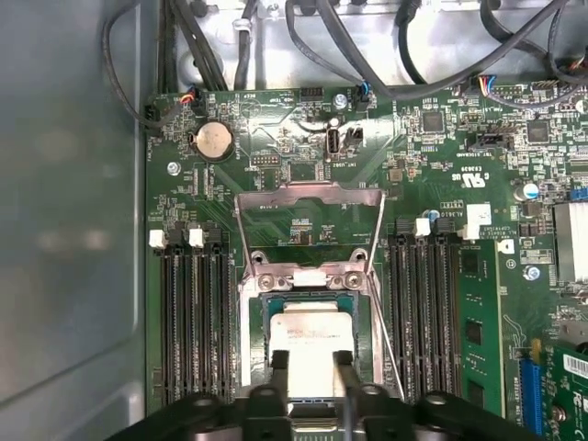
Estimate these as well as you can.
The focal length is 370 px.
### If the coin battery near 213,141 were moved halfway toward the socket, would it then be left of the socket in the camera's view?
yes

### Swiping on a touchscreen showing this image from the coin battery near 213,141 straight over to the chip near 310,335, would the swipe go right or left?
right

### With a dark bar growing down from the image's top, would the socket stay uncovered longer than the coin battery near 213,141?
yes

